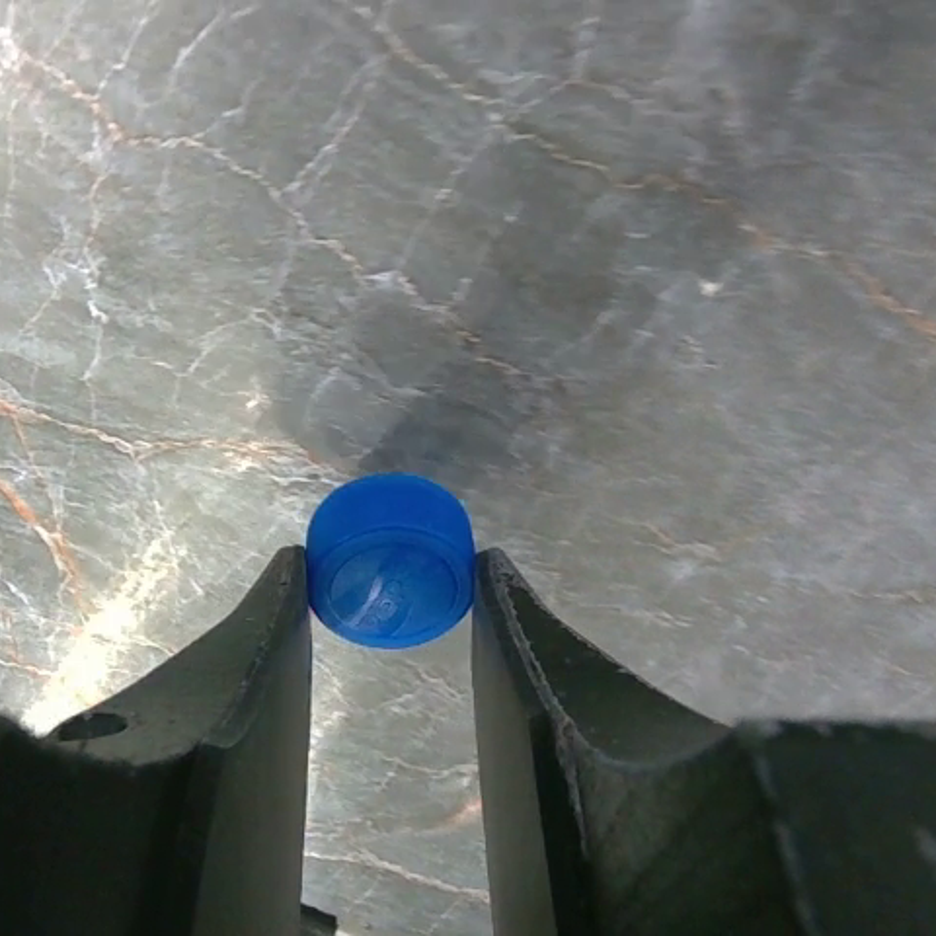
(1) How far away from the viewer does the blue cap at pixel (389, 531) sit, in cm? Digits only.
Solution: 13.2
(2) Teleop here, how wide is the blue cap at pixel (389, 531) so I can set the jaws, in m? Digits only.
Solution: 0.026
